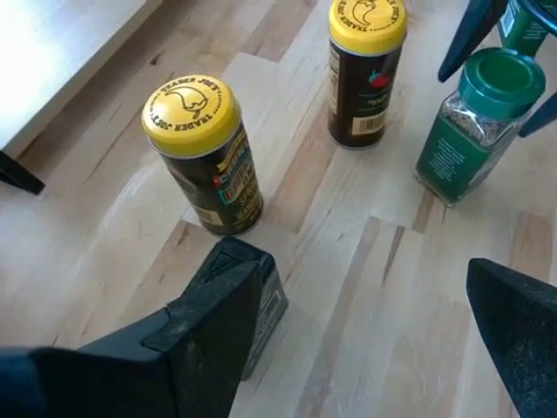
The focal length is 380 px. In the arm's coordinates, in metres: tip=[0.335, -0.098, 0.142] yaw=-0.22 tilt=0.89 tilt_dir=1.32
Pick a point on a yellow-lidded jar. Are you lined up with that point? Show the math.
Yellow-lidded jar: pixel (192, 121)
Where the gripper would land if lowered vertically: (334, 363)
Offset right in the picture ≈ -0.075 m
Offset up in the picture ≈ 0.093 m
Picture right, in the arm's axes = (cos(yaw), sin(yaw)) = (cos(-0.22), sin(-0.22)) = (0.976, -0.218)
Picture up, in the arm's axes = (-sin(yaw), cos(yaw)) = (0.218, 0.976)
Move = offset right * picture right + offset up * picture up = -0.075 * (0.976, -0.218) + 0.093 * (0.218, 0.976) = (-0.053, 0.107) m
New position = tip + move = (0.335, -0.098) + (-0.053, 0.107) = (0.282, 0.009) m
Distance to move = sqrt((-0.053)^2 + 0.107^2) = 0.119 m
Lined up (within 0.02 m)? 0.119 >= 0.02, so no
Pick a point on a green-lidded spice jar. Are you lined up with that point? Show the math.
Green-lidded spice jar: pixel (483, 112)
Where the gripper would land if lowered vertically: (334, 363)
Offset right in the picture ≈ 0.077 m
Offset up in the picture ≈ 0.113 m
Picture right, in the arm's axes = (cos(yaw), sin(yaw)) = (cos(-0.22), sin(-0.22)) = (0.976, -0.218)
Picture up, in the arm's axes = (-sin(yaw), cos(yaw)) = (0.218, 0.976)
Move = offset right * picture right + offset up * picture up = 0.077 * (0.976, -0.218) + 0.113 * (0.218, 0.976) = (0.100, 0.094) m
New position = tip + move = (0.335, -0.098) + (0.100, 0.094) = (0.435, -0.004) m
Distance to move = sqrt(0.100^2 + 0.094^2) = 0.137 m
Lined up (within 0.02 m)? 0.137 >= 0.02, so no
